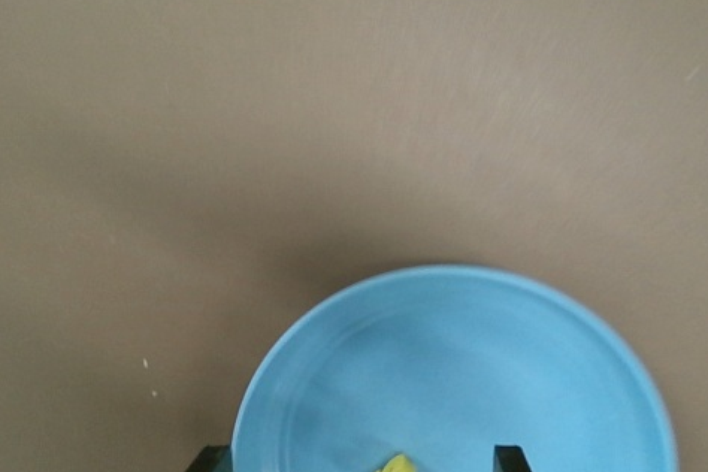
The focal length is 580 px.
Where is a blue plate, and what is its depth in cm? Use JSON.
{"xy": [439, 363], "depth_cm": 26.8}
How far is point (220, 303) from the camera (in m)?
0.278
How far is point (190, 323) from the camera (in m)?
0.280
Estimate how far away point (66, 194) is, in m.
0.275
